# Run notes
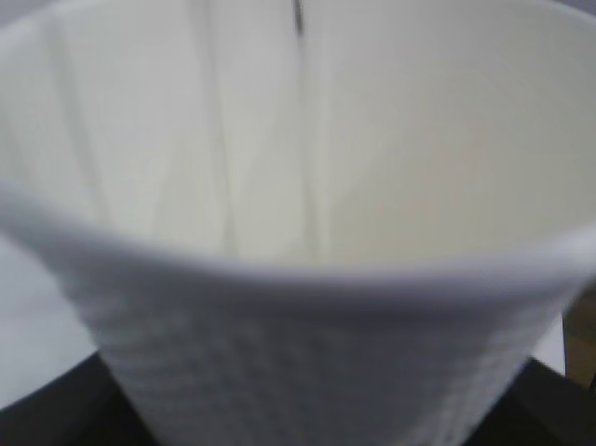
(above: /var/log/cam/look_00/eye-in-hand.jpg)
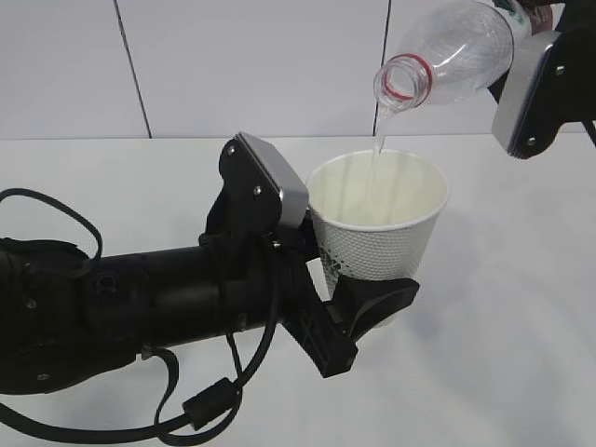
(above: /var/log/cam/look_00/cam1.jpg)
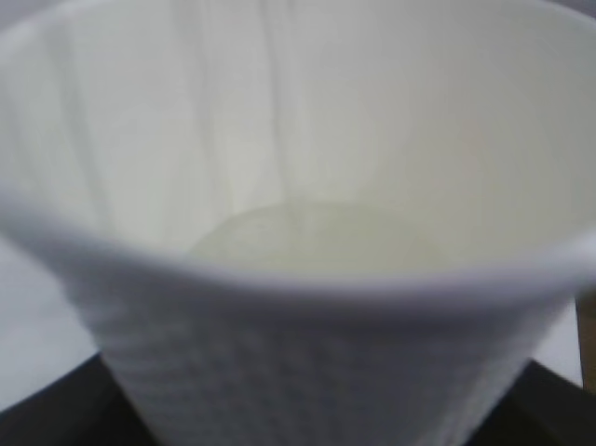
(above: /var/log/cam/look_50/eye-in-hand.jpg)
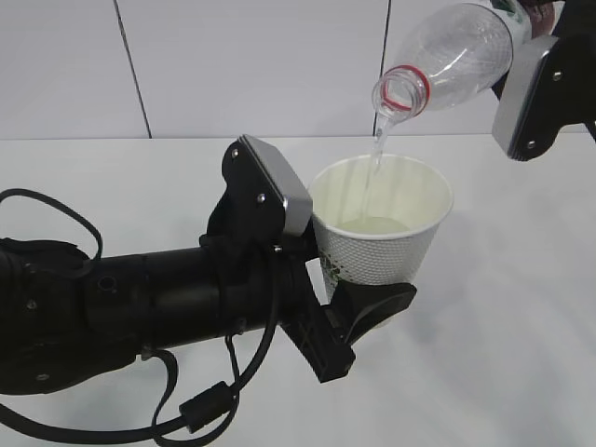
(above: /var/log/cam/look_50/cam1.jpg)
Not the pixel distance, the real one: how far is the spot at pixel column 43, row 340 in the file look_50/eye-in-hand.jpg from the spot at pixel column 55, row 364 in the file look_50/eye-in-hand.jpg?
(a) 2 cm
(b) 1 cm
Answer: a
